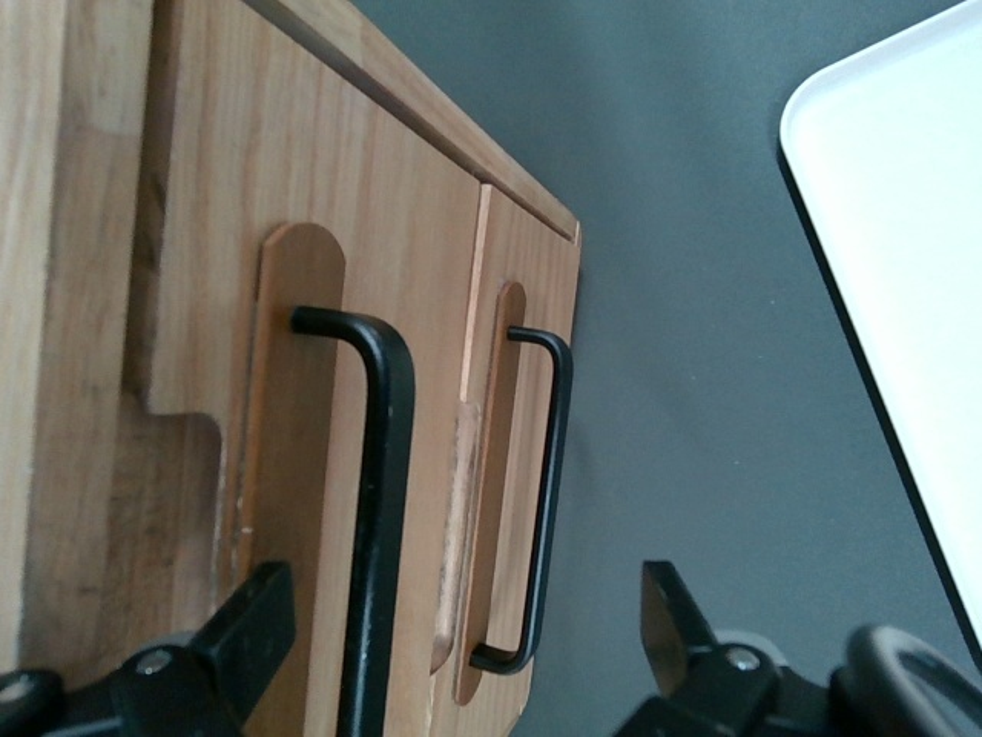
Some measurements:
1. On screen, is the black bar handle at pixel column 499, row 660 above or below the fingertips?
below
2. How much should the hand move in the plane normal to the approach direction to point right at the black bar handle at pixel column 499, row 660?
right by 1.0 centimeters, down by 10.7 centimeters
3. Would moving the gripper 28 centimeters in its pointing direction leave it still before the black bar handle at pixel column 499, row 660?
nope
